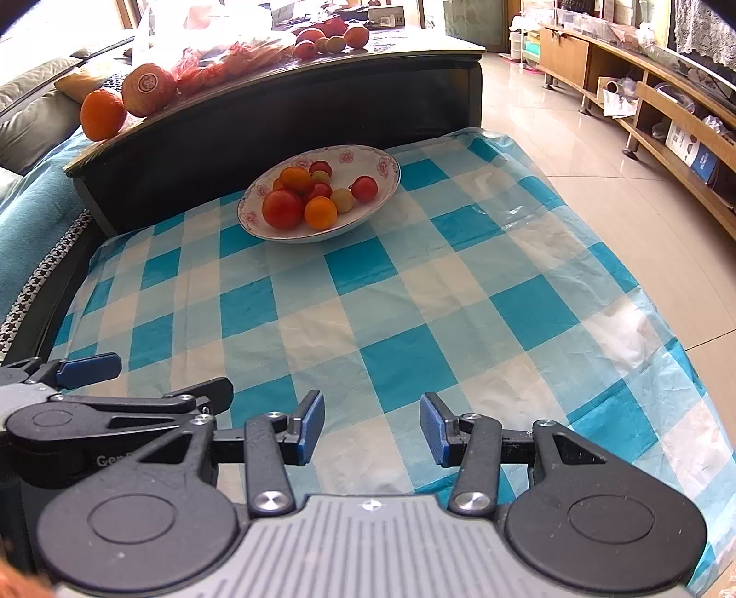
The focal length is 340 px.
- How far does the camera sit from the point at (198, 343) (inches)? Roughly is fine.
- Roughly 11in from the viewpoint.
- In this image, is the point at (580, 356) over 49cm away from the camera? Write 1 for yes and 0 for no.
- 0
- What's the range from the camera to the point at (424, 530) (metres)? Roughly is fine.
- Looks like 0.05m.
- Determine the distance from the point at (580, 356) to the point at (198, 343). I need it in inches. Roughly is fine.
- 12in or so.
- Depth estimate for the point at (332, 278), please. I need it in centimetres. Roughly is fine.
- Roughly 30cm.
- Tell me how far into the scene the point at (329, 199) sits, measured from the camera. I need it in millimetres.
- It's 315mm away.
